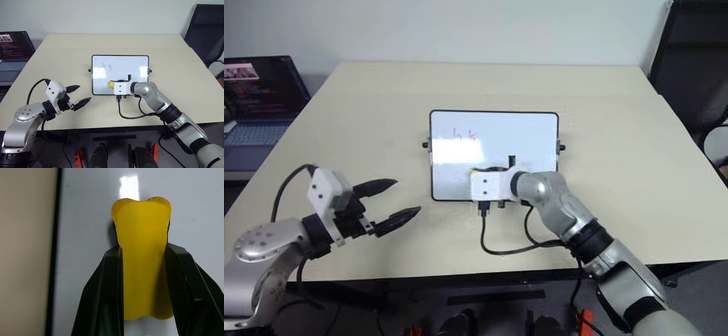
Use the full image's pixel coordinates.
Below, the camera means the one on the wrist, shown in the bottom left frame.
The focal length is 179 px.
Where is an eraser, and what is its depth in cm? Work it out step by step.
Location: (142, 253)
Edges: (141, 201), (143, 316)
Span in pixels = √((143 - 141)² + (316 - 201)²) = 115 px
Physical span ≈ 6.1 cm
Distance = focal length × physical span / span in pixels = 179 × 6.1 / 115 = 9.5 cm
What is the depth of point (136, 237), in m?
0.096
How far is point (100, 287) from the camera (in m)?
0.067
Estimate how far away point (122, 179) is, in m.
0.129
